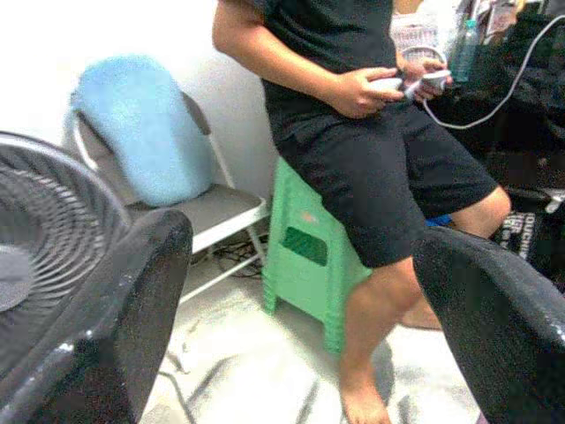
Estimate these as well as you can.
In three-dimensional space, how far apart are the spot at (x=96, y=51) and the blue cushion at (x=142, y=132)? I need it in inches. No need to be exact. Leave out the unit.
10

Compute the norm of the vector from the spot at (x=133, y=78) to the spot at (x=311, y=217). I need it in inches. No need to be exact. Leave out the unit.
24

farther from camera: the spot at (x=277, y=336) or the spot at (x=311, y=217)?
spot at (x=277, y=336)

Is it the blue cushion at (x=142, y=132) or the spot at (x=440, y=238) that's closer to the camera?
spot at (x=440, y=238)

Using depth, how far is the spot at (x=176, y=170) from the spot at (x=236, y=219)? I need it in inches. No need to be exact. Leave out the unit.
9

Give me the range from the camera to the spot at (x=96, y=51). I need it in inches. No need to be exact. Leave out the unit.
38

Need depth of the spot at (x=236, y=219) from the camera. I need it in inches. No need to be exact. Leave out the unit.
39

